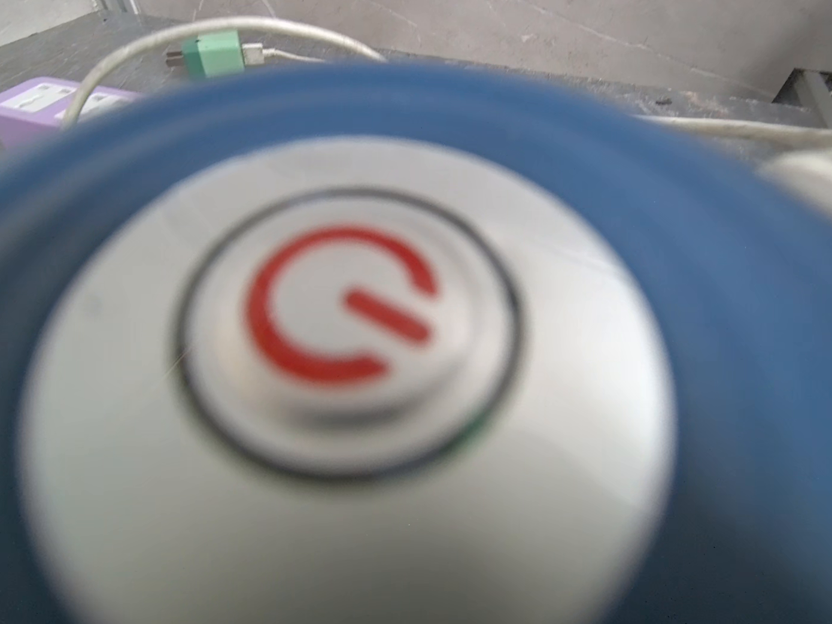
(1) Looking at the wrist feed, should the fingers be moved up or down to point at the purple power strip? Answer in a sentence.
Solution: In the gripper's camera frame, the direction toward the purple power strip is up.
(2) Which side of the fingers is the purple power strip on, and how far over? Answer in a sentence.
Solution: Compared with the fingertips, the purple power strip sits off to the side by 20.2 centimetres to the left.
